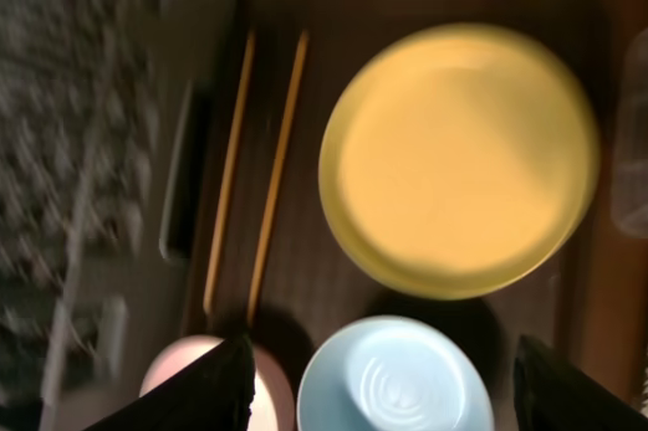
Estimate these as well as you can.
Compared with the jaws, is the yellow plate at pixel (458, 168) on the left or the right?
I'm going with right.

